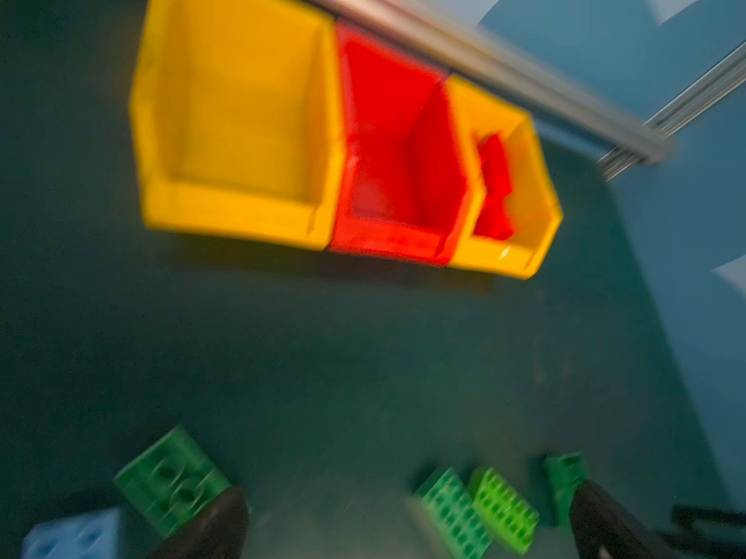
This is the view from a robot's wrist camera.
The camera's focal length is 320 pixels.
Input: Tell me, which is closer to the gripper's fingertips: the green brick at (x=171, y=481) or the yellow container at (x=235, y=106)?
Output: the green brick
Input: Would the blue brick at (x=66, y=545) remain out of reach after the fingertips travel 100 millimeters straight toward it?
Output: yes
